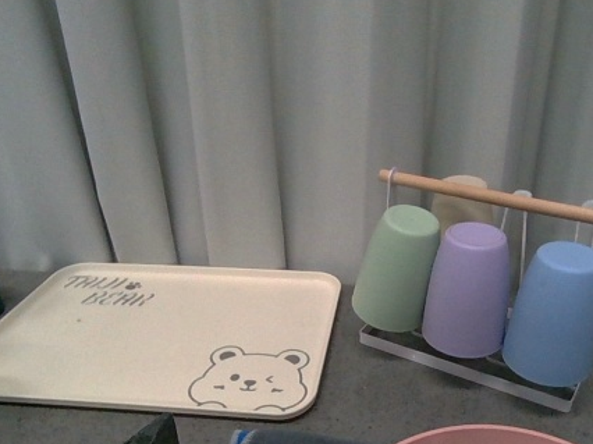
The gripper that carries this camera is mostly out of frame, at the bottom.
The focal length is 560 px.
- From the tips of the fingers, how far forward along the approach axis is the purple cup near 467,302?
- About 339 millimeters along the axis.
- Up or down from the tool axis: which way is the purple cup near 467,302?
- Go down.
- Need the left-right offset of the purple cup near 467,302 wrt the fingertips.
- Around 93 millimeters right.
